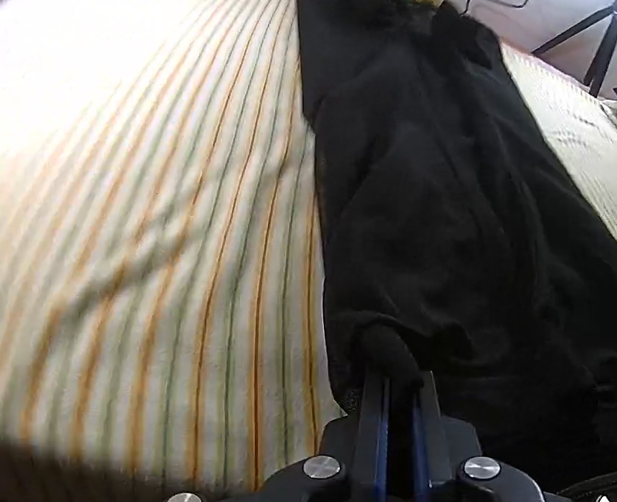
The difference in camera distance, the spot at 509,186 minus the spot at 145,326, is 2.9 inches.
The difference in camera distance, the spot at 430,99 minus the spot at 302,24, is -1.9 inches.
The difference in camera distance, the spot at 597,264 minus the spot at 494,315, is 1.6 inches.
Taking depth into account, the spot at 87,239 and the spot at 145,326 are 1.7 inches apart.
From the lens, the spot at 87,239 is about 5.9 inches away.
